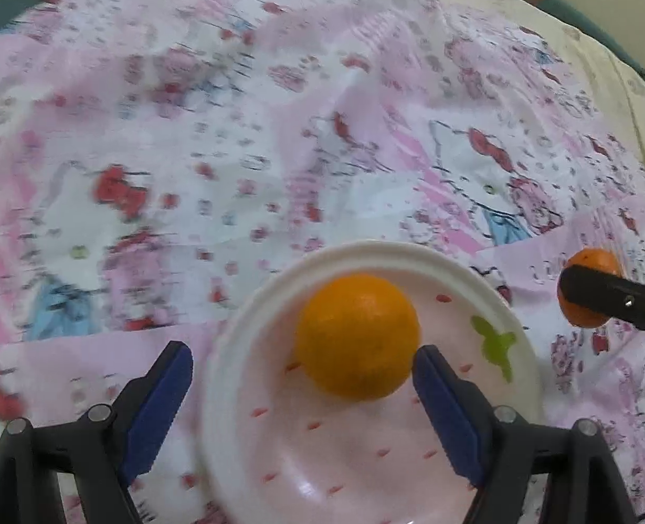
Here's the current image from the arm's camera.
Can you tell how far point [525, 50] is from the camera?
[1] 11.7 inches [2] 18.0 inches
2
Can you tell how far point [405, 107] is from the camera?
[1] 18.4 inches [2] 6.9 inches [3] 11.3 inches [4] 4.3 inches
3
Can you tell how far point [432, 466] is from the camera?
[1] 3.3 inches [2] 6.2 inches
2
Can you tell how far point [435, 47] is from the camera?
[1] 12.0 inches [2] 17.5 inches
1
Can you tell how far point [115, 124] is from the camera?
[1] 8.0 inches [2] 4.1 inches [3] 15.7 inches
1
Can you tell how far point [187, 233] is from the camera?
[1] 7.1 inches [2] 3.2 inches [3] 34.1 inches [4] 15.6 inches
1
